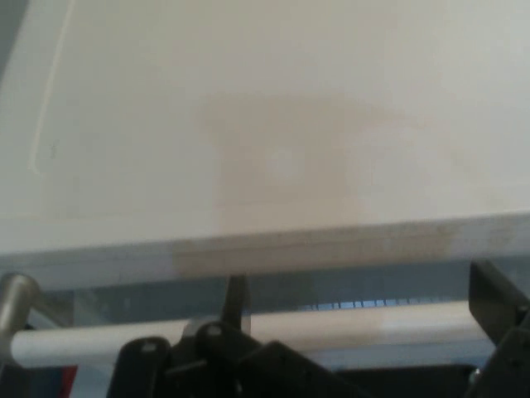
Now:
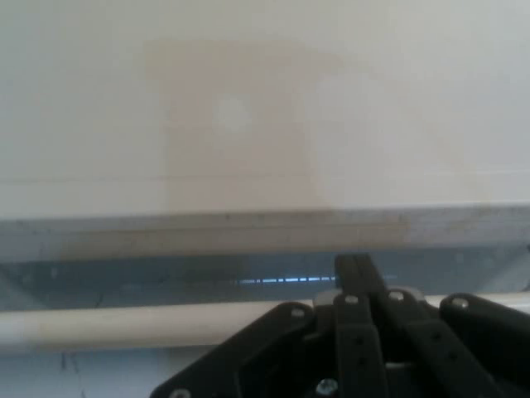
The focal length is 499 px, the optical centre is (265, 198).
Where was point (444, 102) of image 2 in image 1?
[473, 121]
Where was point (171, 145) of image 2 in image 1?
[226, 175]
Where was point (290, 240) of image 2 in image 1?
[336, 255]
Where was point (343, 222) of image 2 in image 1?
[384, 236]
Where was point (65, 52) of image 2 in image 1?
[134, 104]
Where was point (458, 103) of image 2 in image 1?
[487, 121]
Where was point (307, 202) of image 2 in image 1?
[349, 218]
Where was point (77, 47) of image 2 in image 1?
[144, 99]
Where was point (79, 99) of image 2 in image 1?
[147, 142]
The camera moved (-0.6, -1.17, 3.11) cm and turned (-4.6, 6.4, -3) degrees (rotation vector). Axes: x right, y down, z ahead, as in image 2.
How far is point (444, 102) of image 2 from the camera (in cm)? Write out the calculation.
In image 1: (473, 121)
Lens distortion: small
Corrected for the turn = (473, 121) rotated by (4.6, -6.4, 3) degrees = (417, 93)
Shift in x = 417 - 444 = -27 px
Pixels from centre = 417 - 265 = 152 px
Depth = (focal length * move right - pixels from centre * move ahead) / shift = (499 * (-0.6) - 152 * 3.11) / (-27) = (-299.4 - 472.72) / (-27) = -772.12 / (-27) = 28.6 cm
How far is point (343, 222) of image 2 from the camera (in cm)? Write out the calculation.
In image 1: (384, 236)
Lens distortion: small
Corrected for the turn = (384, 236) rotated by (4.6, -6.4, 3) degrees = (325, 200)
Shift in y = 200 - 222 = -22 px
Pixels from centre = 200 - 198 = 2 px
Depth = (focal length * move down - pixels from centre * move ahead) / shift = (499 * (-1.17) - 2 * 3.11) / (-22) = (-583.83 - 6.22) / (-22) = -590.05 / (-22) = 26.8 cm
